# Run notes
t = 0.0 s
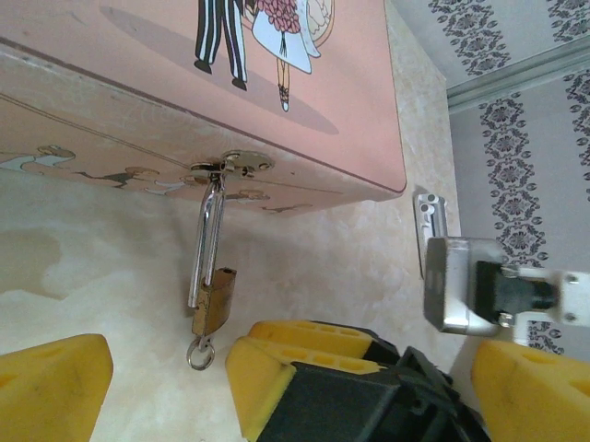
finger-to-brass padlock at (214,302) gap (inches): 3.7
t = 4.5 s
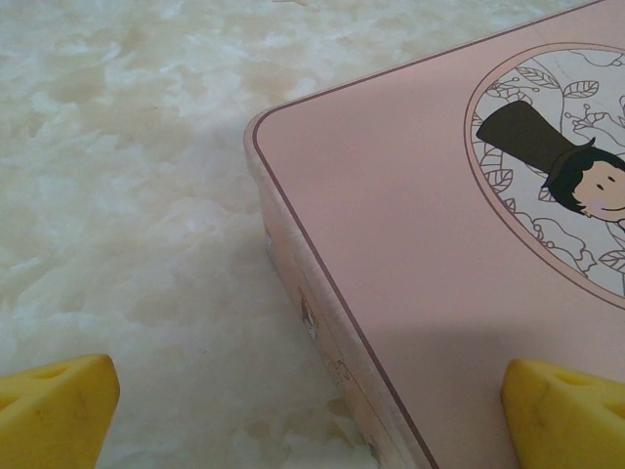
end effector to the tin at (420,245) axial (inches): 1.3
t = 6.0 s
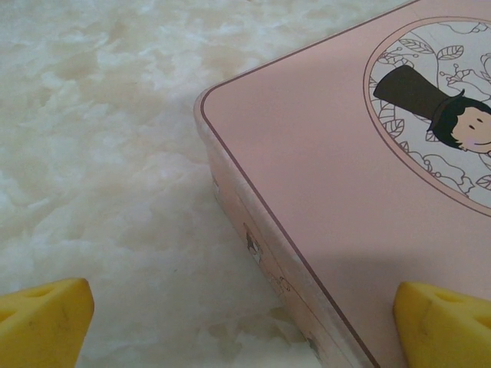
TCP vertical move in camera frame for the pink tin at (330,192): up
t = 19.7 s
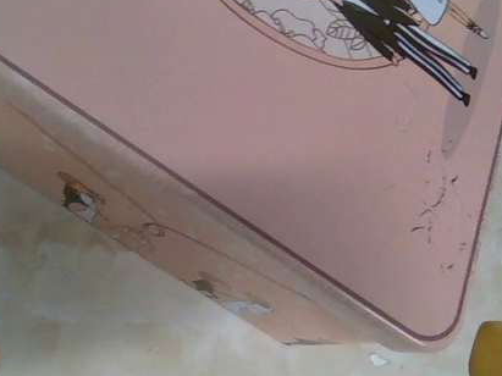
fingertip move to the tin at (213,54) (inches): left 0.2, up 1.5 and forward 2.9
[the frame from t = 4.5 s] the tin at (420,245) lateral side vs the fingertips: right
